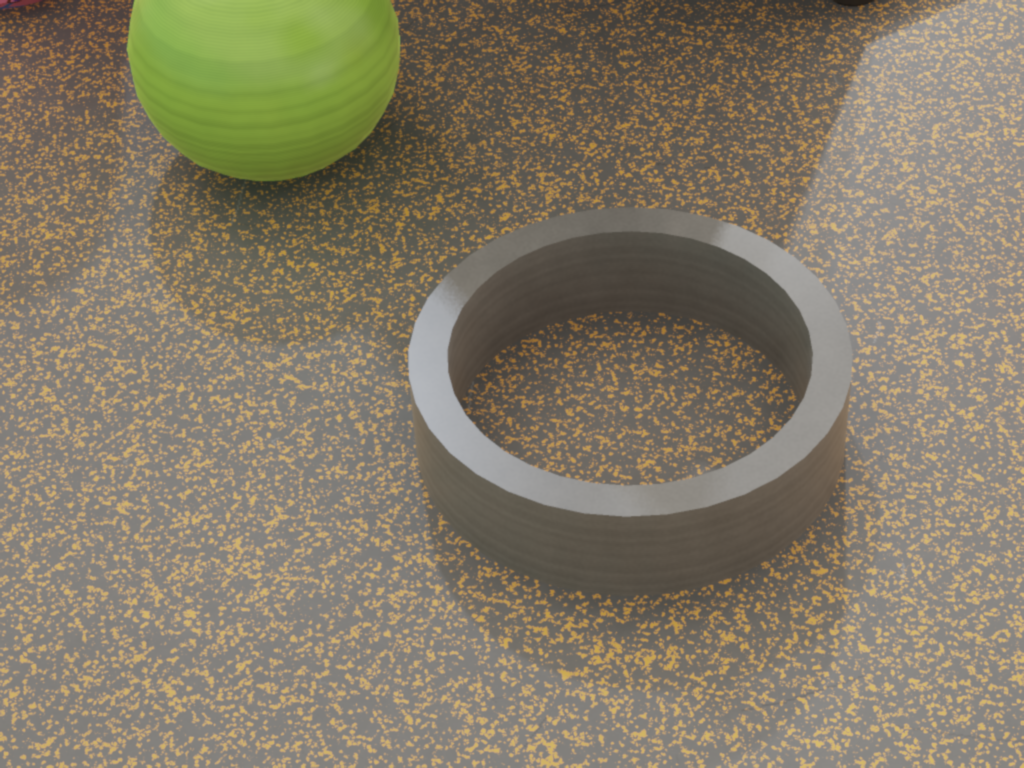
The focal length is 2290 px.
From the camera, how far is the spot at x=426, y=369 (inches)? 18.7in
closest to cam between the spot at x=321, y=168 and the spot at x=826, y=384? The spot at x=826, y=384
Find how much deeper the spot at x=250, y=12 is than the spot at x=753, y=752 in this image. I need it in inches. 3.3in
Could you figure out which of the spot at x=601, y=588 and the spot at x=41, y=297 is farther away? The spot at x=41, y=297
